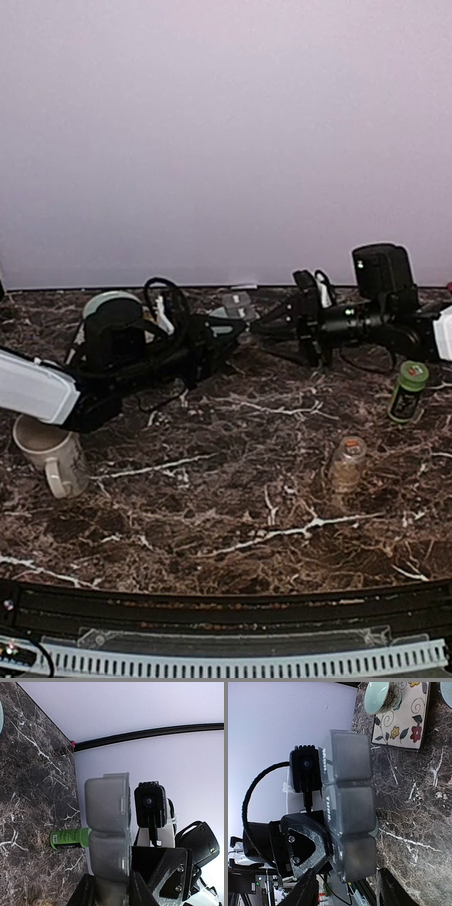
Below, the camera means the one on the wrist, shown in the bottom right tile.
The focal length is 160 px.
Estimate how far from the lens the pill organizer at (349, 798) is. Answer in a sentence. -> The scene depth at the pill organizer at (349, 798) is 80 millimeters.
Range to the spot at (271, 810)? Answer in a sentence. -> The distance from the camera to the spot at (271, 810) comes out to 690 millimeters.
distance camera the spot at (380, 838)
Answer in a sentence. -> Along the camera's viewing axis, the spot at (380, 838) is 410 millimeters out.
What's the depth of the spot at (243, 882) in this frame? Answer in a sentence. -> Relative to the camera, the spot at (243, 882) sits at a depth of 792 millimeters.
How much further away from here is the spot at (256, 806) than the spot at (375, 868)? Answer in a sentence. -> The range offset of the spot at (256, 806) beyond the spot at (375, 868) is 583 millimeters.
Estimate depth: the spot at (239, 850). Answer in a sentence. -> Seen from the camera, the spot at (239, 850) lies at a depth of 351 millimeters.
